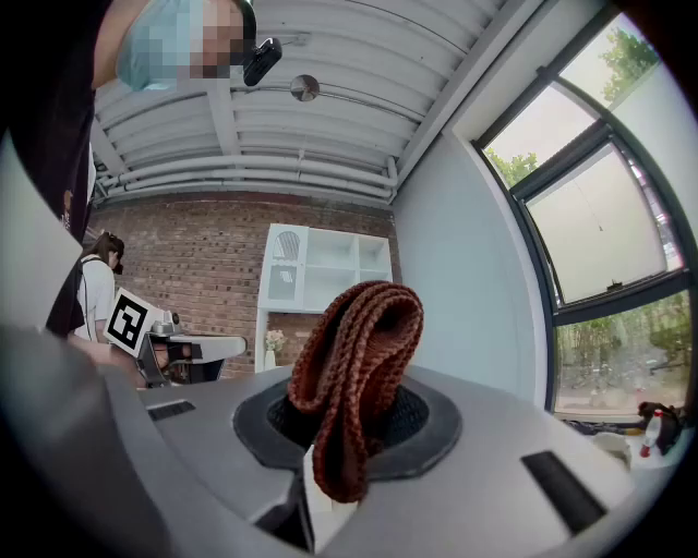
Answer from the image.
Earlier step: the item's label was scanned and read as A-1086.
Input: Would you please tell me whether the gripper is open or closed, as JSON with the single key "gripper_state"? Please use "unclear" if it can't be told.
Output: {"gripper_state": "unclear"}
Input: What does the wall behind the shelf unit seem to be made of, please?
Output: Brick
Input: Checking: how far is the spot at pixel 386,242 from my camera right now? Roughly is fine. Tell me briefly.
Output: Looks like 1.5 meters.
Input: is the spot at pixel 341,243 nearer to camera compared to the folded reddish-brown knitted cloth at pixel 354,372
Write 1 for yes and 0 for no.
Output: 0
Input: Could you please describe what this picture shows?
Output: A wide-angle view from a gripper shows a folded reddish-brown knitted item up close, in a room with a brick wall, a white shelf unit, large windows and two people on the left.
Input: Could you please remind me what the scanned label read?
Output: A-1086
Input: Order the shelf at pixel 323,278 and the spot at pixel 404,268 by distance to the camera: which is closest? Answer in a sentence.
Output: I'd say the shelf at pixel 323,278.
